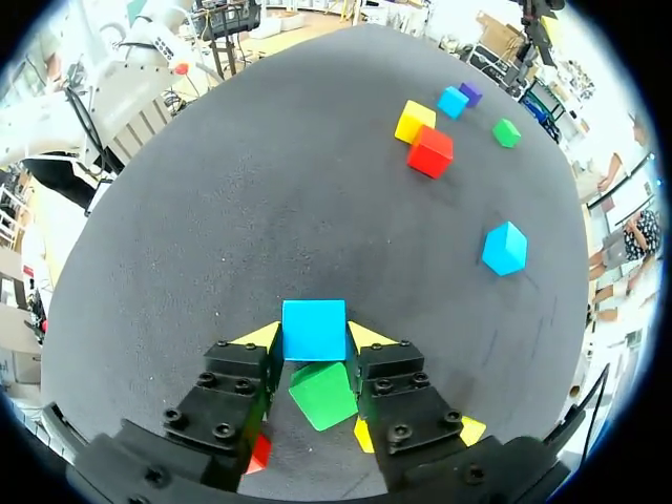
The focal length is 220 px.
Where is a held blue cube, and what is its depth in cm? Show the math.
Position in the image: (313, 331)
Edges: (282, 330), (347, 330)
Size in pixels = 347 - 282 = 65 px
Physical size ≈ 3.0 cm
Distance from the camera = focal length · physical size / size in pixels = 220 · 3.0 / 65 = 10.2 cm
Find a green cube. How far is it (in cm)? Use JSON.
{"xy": [323, 395], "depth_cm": 8.6}
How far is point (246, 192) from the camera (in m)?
0.15
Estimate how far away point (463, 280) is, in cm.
14.2
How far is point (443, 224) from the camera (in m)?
0.16
